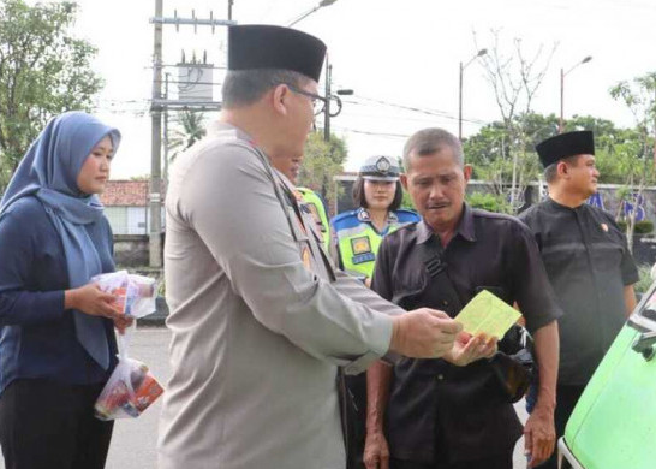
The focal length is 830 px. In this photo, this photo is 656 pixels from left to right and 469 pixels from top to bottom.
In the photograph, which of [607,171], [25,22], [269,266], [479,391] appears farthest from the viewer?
[607,171]

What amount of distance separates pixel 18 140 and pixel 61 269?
2281cm

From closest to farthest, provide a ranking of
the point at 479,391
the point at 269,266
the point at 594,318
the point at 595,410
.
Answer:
the point at 269,266
the point at 595,410
the point at 479,391
the point at 594,318

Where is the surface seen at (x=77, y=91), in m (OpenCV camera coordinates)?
(-7.10, -4.04, 23.85)

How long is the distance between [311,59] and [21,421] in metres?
1.54

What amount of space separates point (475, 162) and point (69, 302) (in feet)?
152

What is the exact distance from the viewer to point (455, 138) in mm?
2774

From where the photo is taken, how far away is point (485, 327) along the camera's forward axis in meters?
2.28

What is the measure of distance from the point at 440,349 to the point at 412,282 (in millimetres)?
806

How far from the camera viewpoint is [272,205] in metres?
1.86

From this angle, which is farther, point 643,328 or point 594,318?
point 594,318

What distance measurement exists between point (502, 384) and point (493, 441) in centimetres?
19

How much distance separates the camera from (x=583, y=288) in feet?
12.4

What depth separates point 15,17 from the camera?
23.1 metres

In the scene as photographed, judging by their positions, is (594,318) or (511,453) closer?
(511,453)

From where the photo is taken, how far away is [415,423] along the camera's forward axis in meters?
2.68

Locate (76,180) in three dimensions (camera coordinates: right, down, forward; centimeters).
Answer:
(-89, -19, 297)

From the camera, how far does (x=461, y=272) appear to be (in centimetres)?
272

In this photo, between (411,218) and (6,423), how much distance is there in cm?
280

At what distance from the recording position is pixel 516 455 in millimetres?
5404

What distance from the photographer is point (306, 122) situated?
2.09 m

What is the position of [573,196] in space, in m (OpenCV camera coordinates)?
(1.16, -0.18, 3.94)
